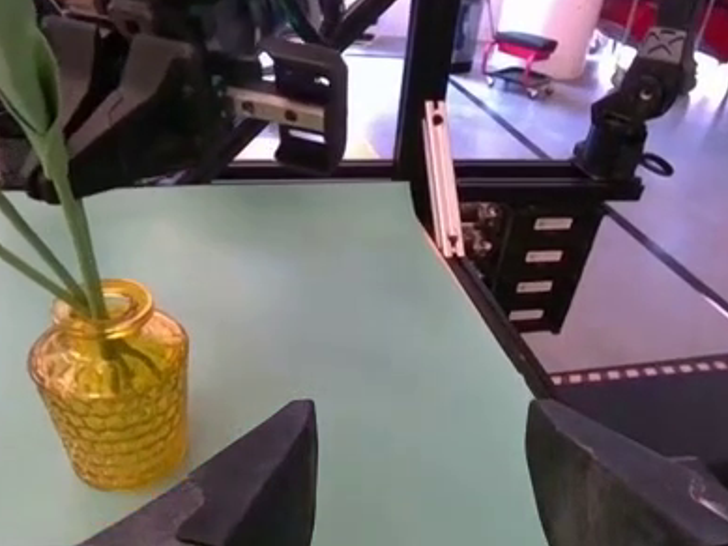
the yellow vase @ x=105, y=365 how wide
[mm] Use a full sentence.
Edge to edge, the yellow vase @ x=105, y=365 spans 67 millimeters.

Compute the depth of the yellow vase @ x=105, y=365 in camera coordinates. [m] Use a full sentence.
The z-distance from the camera to the yellow vase @ x=105, y=365 is 0.275 meters.

